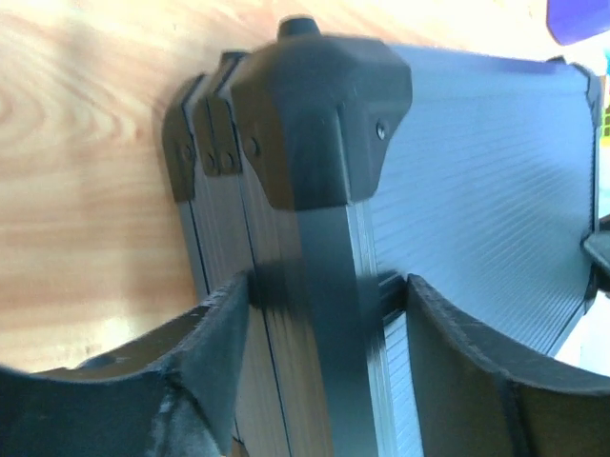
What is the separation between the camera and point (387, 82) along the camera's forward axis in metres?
0.128

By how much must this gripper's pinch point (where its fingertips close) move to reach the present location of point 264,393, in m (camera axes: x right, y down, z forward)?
(-0.024, 0.045, 0.011)

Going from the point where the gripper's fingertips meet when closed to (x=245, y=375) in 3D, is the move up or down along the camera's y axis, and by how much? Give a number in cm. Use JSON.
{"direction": "down", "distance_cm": 4.1}

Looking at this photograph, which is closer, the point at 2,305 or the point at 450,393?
the point at 450,393

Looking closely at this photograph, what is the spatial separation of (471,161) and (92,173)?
0.515 ft

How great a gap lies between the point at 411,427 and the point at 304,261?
8.2 cm

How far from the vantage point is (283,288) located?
130 mm

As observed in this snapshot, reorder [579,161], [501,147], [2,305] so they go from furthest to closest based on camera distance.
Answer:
[579,161] → [501,147] → [2,305]

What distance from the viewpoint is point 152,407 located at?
63 millimetres

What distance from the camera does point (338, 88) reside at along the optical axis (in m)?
0.114

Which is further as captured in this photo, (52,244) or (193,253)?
(193,253)

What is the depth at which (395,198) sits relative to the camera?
5.53 inches

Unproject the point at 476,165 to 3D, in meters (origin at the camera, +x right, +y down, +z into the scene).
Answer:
(0.077, -0.029, 0.182)

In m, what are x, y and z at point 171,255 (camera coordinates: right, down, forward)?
(-0.060, 0.012, 0.189)

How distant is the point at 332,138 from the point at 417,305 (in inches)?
2.11

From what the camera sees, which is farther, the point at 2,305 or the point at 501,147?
the point at 501,147

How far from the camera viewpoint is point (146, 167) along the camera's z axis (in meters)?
0.179

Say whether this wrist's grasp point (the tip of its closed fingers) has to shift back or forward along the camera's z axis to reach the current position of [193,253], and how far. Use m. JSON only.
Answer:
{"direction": "forward", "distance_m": 0.029}

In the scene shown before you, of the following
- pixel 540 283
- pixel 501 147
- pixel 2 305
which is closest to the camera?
pixel 2 305

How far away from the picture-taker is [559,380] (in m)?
0.057

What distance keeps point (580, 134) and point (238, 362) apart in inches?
12.20

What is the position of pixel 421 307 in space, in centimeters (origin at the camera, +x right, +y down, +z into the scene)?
(3.3, 2.2, 11.3)

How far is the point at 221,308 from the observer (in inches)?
4.16

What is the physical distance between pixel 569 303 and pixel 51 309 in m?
0.325

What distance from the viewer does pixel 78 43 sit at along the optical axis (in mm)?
159

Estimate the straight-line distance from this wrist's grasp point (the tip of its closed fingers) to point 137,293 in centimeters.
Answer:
8.6
